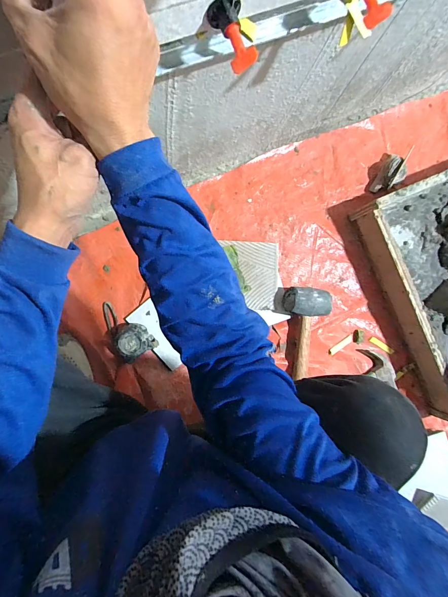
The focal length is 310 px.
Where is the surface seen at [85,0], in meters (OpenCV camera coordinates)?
(-0.077, -0.166, 0.172)

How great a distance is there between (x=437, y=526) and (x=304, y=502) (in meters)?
0.089

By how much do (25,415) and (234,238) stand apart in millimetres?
522

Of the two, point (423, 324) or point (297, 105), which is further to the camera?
point (423, 324)

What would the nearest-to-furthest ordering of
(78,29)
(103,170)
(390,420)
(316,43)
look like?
(78,29) < (103,170) < (390,420) < (316,43)

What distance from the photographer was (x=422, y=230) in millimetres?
730

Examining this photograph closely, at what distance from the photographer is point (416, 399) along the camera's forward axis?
758mm

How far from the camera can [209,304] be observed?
11.52 inches

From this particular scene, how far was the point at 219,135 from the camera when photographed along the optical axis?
560 millimetres

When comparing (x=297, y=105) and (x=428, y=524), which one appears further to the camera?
(x=297, y=105)

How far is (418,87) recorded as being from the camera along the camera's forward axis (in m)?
0.708

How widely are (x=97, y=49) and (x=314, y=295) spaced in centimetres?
54.9

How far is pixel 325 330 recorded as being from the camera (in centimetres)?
72.0

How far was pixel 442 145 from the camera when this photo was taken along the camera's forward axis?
764mm

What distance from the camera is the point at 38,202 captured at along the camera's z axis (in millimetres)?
223

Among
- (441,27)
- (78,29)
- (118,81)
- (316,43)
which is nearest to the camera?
(78,29)

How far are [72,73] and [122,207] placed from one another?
0.290ft

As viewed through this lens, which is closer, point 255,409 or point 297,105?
point 255,409

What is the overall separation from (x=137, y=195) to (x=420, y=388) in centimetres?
78.8

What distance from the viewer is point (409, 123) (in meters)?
0.755

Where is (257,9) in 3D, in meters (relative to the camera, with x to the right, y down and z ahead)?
(0.033, -0.285, 0.305)

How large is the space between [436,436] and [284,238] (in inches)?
21.84

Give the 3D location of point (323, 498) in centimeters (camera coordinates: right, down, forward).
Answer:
(7.3, 14.7, 22.6)
